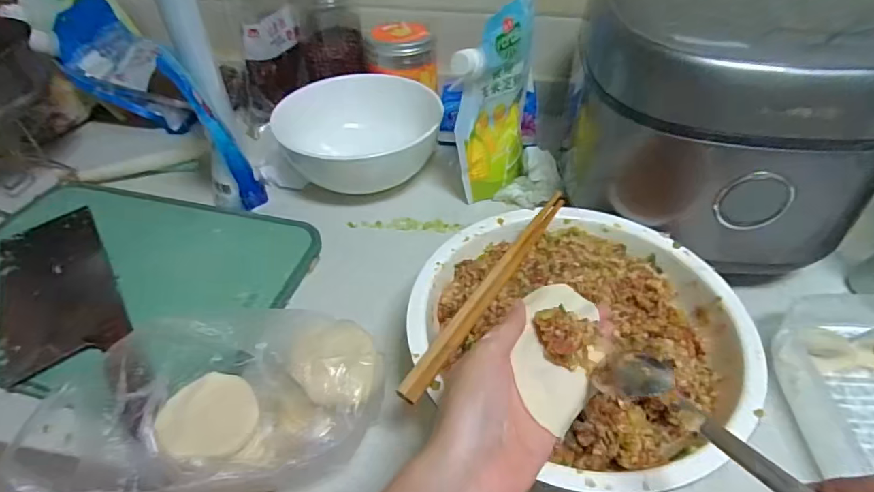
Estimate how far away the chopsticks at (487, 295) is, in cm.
38.1
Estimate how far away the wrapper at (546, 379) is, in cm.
30.0
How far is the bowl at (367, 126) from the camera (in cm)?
62.9
